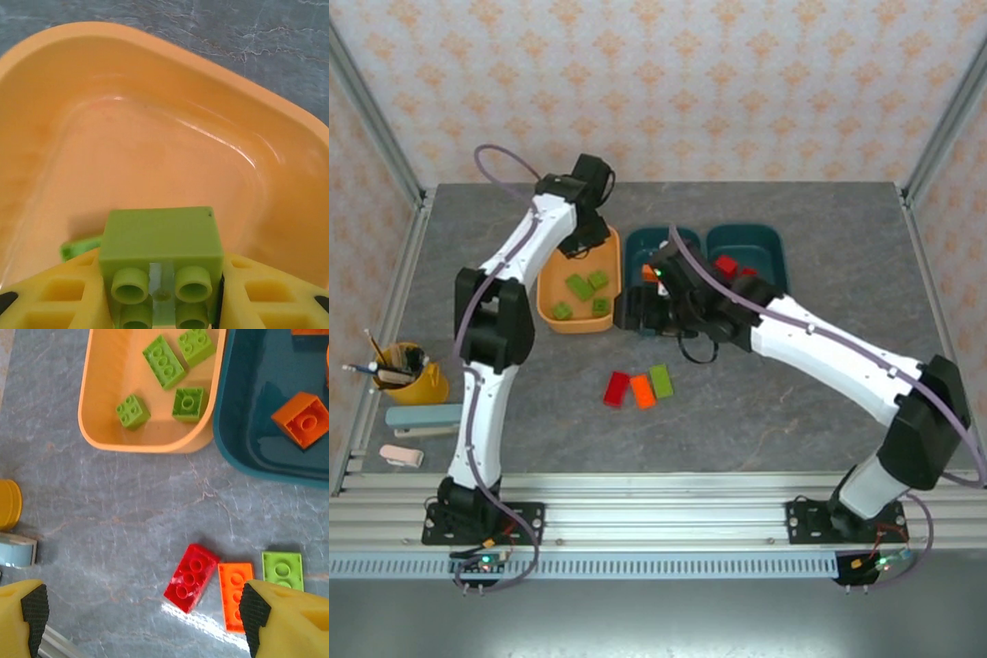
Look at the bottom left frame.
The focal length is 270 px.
### sideways offset the red brick near column 192, row 577 vs gripper
In centimeters, please. Digits only. Count right as positive.
5.0

### What's the along-axis gap between the gripper tips and the red brick near column 192, row 577? In centimeters, please. Digits only.
14.0

